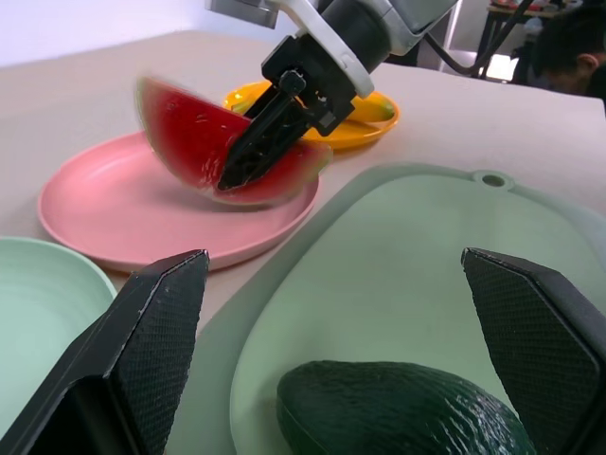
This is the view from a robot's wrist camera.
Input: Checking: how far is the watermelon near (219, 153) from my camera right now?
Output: 25.0cm
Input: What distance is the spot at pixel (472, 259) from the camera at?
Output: 9.8cm
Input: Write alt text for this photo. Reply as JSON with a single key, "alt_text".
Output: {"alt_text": "A robot arm holds a slice of watermelon over a pink plate on a table, with a dark green item on a green board in front."}
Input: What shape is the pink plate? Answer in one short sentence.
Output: The pink plate is round.
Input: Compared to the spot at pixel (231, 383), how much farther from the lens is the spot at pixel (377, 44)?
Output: 6.4cm
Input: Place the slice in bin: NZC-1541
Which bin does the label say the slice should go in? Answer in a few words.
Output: Bin NZC-1541
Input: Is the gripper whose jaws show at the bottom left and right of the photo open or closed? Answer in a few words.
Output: It is open.
